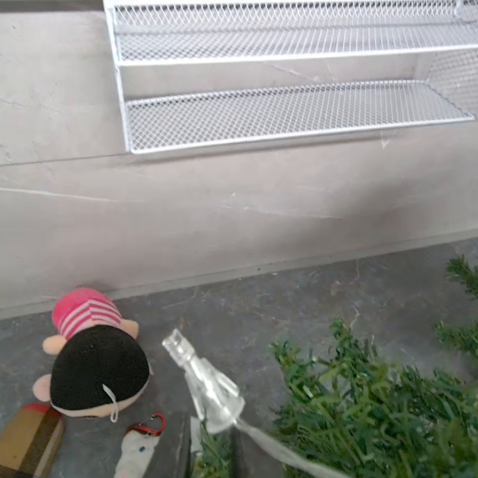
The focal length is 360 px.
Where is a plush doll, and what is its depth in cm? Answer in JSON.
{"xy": [96, 381], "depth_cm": 40.2}
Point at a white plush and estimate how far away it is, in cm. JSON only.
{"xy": [139, 443], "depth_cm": 39.7}
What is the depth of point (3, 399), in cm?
46.1
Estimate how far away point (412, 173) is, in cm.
63.2
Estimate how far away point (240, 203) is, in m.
0.582
